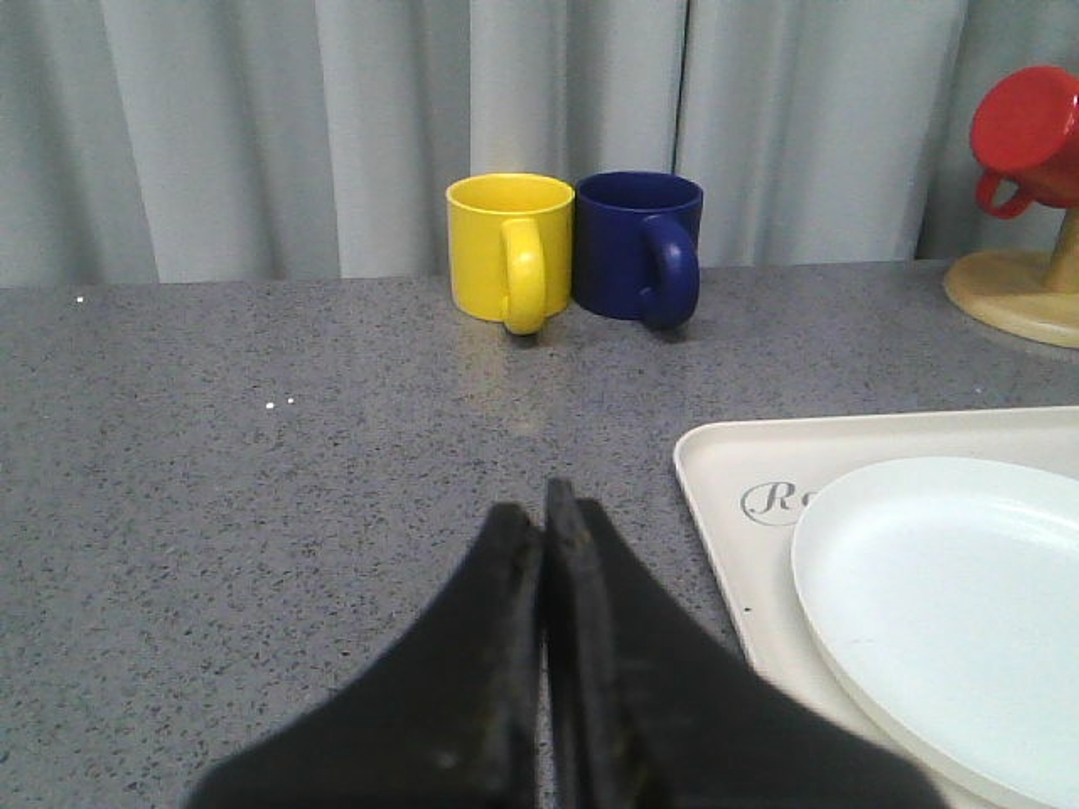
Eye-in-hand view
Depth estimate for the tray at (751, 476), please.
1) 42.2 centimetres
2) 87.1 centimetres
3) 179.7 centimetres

1

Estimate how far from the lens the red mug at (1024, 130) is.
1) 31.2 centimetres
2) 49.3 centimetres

2

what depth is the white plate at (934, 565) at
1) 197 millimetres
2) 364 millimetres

2

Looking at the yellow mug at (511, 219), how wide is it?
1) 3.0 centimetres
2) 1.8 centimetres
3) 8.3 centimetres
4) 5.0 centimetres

3

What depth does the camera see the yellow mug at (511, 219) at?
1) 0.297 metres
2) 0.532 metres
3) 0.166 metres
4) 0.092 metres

2

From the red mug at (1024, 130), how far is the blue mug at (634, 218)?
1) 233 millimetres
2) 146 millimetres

1

